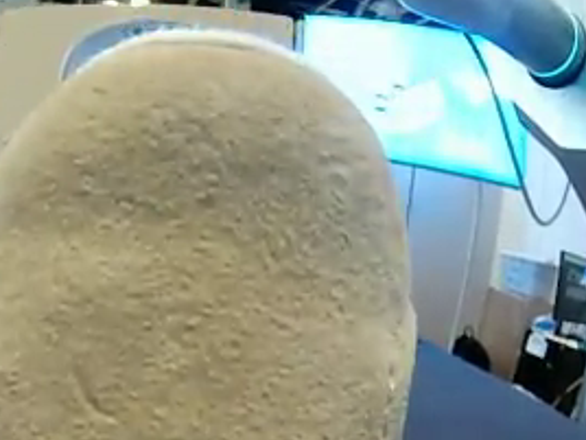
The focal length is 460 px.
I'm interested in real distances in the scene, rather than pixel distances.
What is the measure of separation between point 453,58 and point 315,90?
6.742 feet

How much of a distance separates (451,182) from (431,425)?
253.1cm

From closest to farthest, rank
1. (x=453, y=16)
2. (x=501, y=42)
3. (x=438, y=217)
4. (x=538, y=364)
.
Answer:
(x=453, y=16) < (x=501, y=42) < (x=538, y=364) < (x=438, y=217)

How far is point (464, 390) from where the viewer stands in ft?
1.13

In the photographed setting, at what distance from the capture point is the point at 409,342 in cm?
7.3

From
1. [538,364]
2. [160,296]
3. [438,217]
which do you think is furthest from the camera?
[438,217]

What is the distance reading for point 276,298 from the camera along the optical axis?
0.209ft

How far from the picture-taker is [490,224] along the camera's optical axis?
287.8cm

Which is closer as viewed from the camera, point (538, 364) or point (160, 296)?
point (160, 296)

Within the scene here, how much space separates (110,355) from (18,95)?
8.196 ft

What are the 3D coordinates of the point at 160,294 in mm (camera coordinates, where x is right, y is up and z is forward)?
(-17, -10, 58)

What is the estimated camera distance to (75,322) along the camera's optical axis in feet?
0.18

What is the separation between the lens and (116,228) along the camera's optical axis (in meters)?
0.06

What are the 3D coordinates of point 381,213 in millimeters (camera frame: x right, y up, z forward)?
(14, 1, 74)

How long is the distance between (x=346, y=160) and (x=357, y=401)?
0.117 ft

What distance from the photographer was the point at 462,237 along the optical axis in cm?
267.3

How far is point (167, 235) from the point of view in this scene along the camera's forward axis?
0.06 metres

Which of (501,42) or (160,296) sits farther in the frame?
(501,42)

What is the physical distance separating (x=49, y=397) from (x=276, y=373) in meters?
0.03

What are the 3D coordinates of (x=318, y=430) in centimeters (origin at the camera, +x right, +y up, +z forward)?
(0.5, -2.9, 6.2)

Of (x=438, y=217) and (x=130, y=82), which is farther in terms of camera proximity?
(x=438, y=217)

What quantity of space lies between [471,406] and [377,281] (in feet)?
0.98

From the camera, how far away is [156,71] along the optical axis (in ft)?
0.20
